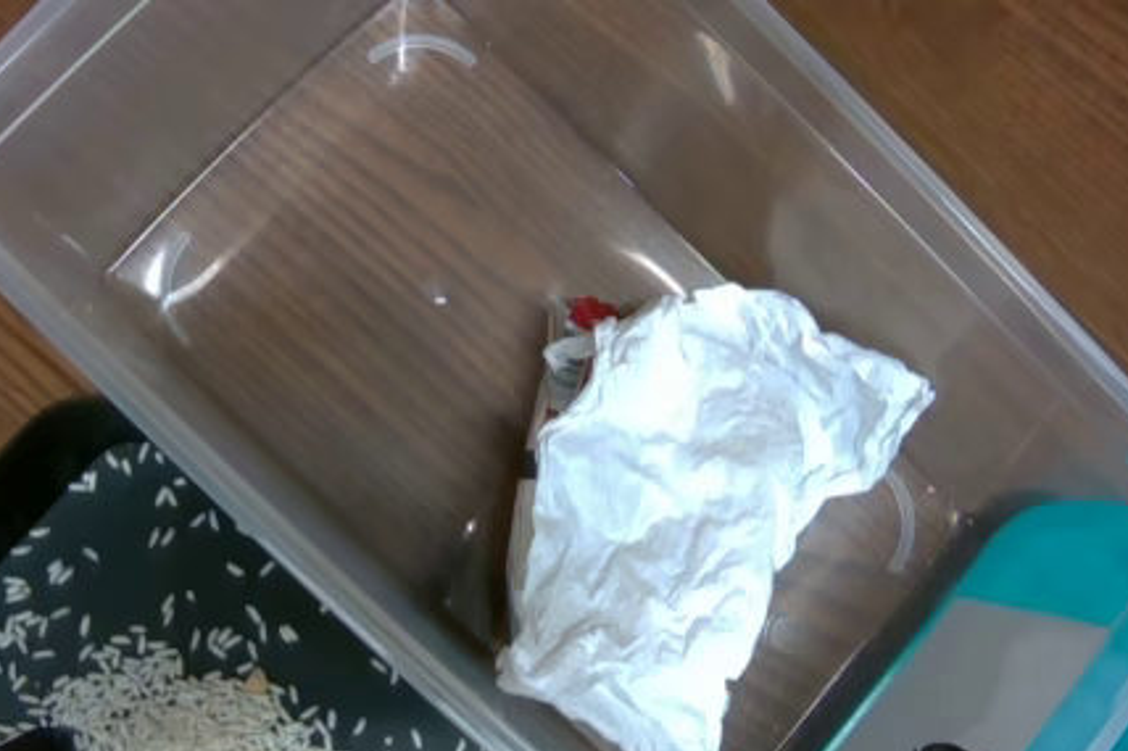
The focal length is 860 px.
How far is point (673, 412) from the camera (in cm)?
27.0
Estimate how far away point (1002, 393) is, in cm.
26.6
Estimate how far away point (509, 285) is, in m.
0.309
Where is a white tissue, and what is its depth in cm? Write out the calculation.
Position in the image: (741, 417)
Edge pixels: (536, 452), (773, 577)
Size in pixels = √((773 − 536)² + (577 − 452)²) = 268 px
Physical size ≈ 8.0 cm
Depth = focal length × physical size / size in pixels = 860 × 8.0 / 268 = 25.7 cm
